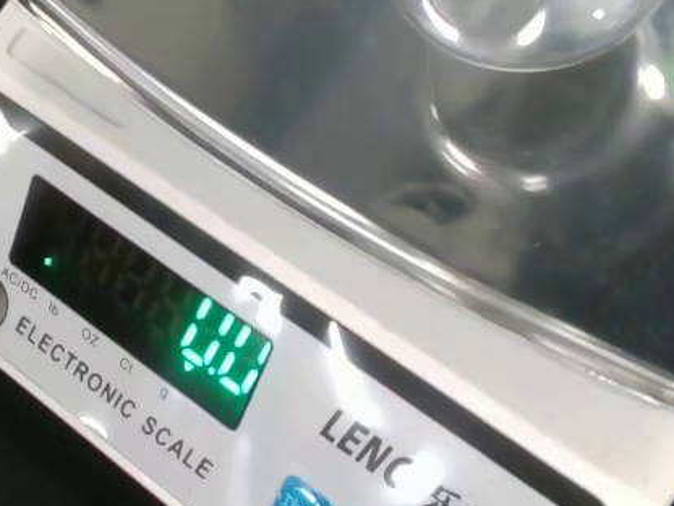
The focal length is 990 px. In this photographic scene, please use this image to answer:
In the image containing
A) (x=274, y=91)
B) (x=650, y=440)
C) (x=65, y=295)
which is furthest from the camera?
(x=65, y=295)

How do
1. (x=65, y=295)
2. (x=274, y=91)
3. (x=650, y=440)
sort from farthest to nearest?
(x=65, y=295) → (x=274, y=91) → (x=650, y=440)

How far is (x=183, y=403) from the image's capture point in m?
0.23

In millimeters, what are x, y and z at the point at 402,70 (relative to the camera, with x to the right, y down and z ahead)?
(13, -36, 201)

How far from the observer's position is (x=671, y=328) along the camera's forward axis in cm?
17.1

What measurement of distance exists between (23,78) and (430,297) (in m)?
0.11

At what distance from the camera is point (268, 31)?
206 mm

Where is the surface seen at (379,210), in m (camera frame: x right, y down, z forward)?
(0.008, -0.008, 0.187)

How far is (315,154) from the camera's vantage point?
0.20 metres

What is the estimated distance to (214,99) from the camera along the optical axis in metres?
0.20

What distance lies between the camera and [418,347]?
197 mm

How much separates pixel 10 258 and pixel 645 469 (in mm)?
158

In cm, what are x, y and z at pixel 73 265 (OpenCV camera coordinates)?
(-6.4, 0.3, 23.9)

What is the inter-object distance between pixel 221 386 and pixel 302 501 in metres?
0.03

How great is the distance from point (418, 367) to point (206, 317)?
52mm

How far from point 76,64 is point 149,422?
0.283 ft

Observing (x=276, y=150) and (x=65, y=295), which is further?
(x=65, y=295)

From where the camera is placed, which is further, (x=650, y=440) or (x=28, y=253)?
(x=28, y=253)

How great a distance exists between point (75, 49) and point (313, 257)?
0.07m

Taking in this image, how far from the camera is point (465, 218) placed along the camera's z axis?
0.19m

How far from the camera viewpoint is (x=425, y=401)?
198 mm

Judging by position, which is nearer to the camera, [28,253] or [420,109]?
[420,109]

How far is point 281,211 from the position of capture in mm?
209
